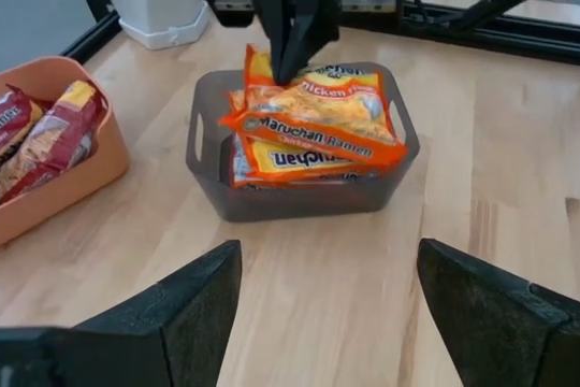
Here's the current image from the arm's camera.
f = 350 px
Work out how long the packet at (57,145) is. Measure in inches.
I'd say 4.7 in.

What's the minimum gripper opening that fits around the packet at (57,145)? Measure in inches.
I'd estimate 1.6 in.

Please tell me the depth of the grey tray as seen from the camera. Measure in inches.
Approximately 12.7 in.

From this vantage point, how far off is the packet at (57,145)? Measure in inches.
The camera is 11.0 in from the packet at (57,145).

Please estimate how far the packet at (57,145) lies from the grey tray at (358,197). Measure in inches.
10.1 in or so.

